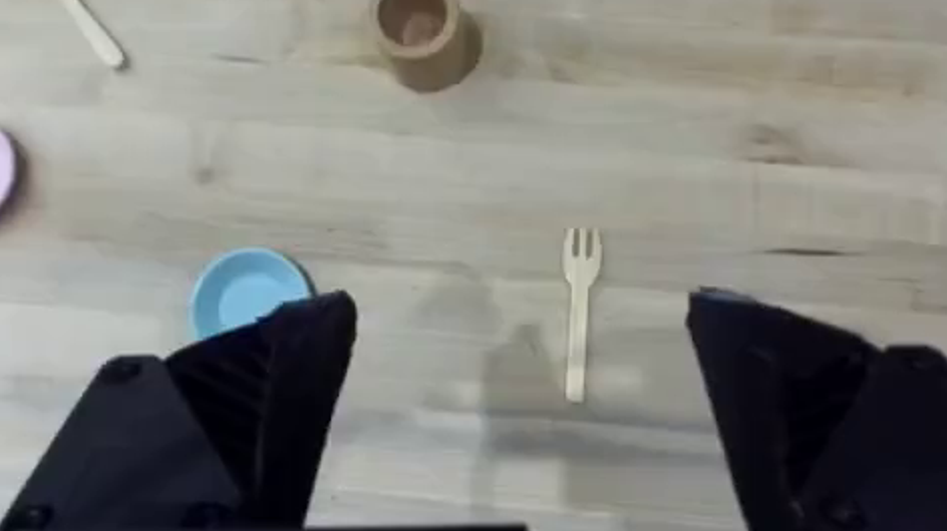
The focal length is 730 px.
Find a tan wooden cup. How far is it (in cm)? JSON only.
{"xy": [416, 27], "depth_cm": 48.6}
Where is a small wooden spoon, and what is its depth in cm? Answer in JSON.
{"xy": [77, 5], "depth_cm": 51.9}
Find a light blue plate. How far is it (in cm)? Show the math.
Pixel: (247, 289)
Edges: (192, 304), (300, 266)
Apparent size = √((300 − 192)² + (304 − 266)²) = 114 px
True size ≈ 7.5 cm
Distance = focal length × true size / apparent size = 730 × 7.5 / 114 = 48.0 cm
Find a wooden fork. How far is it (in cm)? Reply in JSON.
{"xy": [576, 309], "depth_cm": 47.8}
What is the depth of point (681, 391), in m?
0.471
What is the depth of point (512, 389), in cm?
47.5
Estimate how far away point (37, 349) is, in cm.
48.8
